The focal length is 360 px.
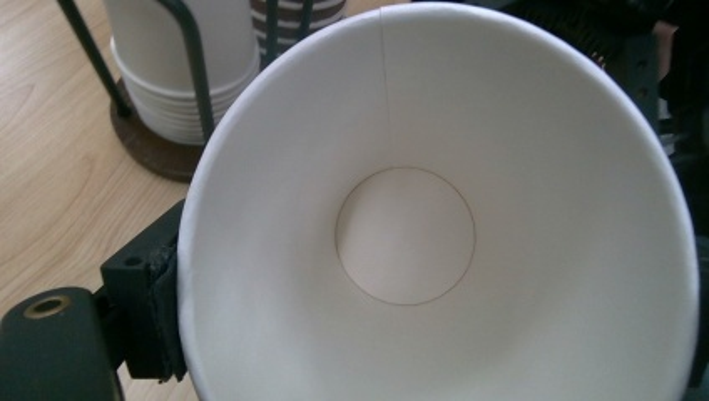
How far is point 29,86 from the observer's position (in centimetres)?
22.9

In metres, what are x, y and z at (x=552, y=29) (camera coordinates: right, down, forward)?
(0.086, -0.074, 0.156)

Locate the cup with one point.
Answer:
(435, 218)

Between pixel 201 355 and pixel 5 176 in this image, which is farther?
pixel 5 176

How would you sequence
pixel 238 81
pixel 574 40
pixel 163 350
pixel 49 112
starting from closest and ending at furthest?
pixel 163 350 < pixel 574 40 < pixel 238 81 < pixel 49 112

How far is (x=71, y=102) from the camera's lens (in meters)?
0.23

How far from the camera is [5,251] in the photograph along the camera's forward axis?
18.6 centimetres

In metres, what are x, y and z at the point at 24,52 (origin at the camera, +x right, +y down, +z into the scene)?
(-0.218, -0.098, 0.239)

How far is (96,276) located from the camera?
0.19 meters

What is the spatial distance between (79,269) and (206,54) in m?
0.13

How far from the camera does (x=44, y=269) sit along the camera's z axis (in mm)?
187

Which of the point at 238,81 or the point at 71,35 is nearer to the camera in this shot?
the point at 238,81

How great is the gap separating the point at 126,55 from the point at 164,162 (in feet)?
0.21

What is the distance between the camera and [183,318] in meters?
0.07

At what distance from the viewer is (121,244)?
0.20 m

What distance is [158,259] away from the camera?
0.06 metres

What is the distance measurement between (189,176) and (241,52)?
0.08m

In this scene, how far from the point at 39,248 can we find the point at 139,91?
9.9 cm
